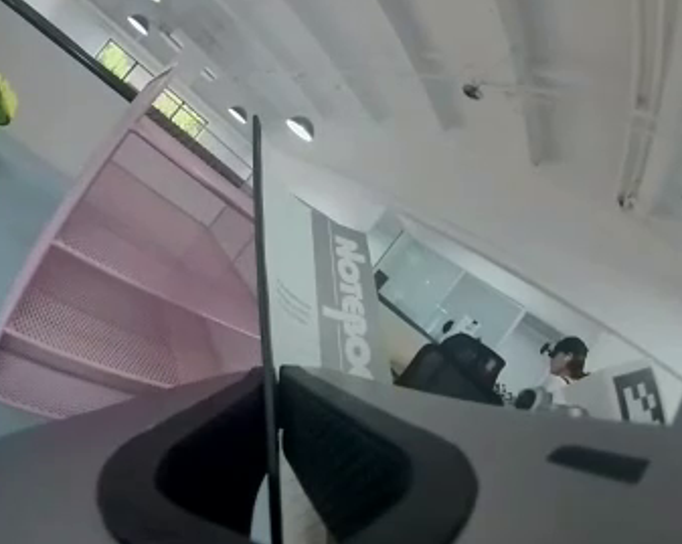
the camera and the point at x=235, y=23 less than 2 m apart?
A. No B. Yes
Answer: A
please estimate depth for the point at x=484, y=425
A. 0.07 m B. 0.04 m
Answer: A
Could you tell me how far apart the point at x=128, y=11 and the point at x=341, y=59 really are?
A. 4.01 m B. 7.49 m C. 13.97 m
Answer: A
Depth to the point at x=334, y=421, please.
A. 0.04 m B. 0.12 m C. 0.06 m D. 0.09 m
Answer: D
